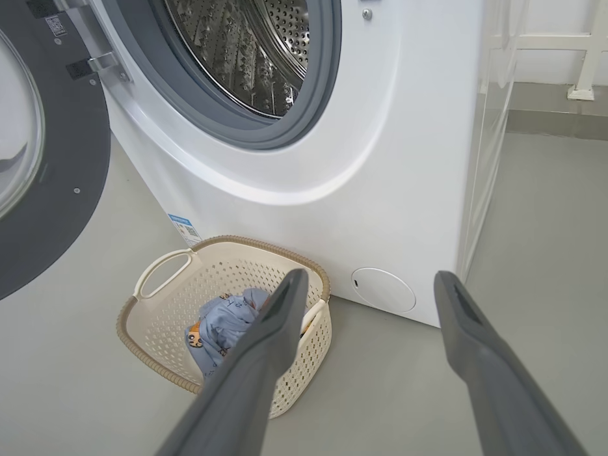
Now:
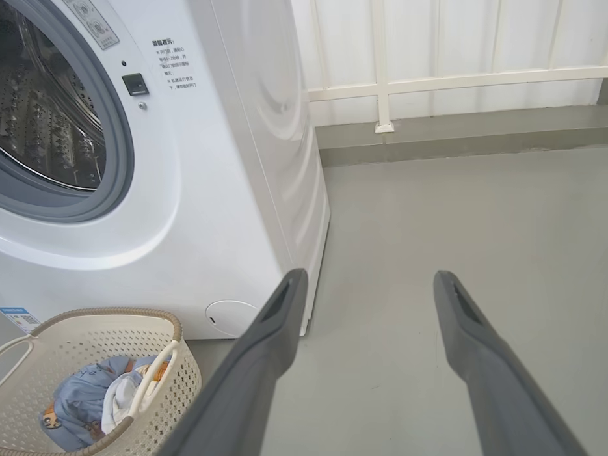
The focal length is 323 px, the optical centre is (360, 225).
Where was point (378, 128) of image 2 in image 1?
[572, 93]
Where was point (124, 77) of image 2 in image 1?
out of view
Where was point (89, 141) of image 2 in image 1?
[269, 64]
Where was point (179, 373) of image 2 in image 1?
[317, 333]
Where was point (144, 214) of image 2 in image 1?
[325, 155]
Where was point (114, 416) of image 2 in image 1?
hidden
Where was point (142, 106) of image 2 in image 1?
[367, 15]
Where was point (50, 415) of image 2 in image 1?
[194, 334]
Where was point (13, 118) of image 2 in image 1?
[208, 28]
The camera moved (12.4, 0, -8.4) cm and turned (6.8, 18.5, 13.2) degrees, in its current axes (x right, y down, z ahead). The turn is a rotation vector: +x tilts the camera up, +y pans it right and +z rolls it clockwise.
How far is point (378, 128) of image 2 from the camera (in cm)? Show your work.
In image 1: (572, 93)
Lens distortion: small
Corrected for the turn = (572, 93) rotated by (-6.8, -18.5, -13.2) degrees = (416, 122)
Shift in x = 416 − 378 = 38 px
Pixels from centre = 416 − 360 = 56 px
Depth = (focal length × move right − pixels from centre × move ahead) / shift = (323 × 12.4 − 56 × (-8.4)) / 38 = (4005.2 − (-470.4)) / 38 = 4475.6 / 38 = 117.8 cm
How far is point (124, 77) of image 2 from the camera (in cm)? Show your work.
In image 1: out of view, so can't triangulate
Depth ≈ 33.4 cm
